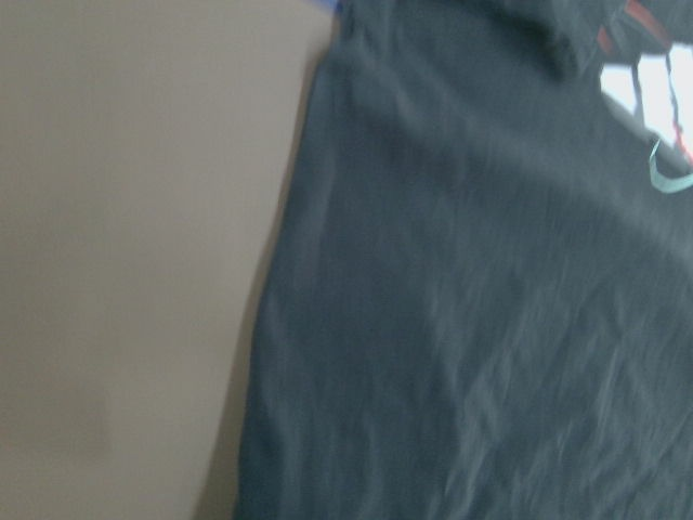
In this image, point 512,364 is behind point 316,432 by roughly 5.3 cm.
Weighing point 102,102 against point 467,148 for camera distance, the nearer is point 102,102.
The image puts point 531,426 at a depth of 26.9 cm.
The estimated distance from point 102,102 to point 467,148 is 17.8 cm.
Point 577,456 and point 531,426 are 3.9 cm apart.
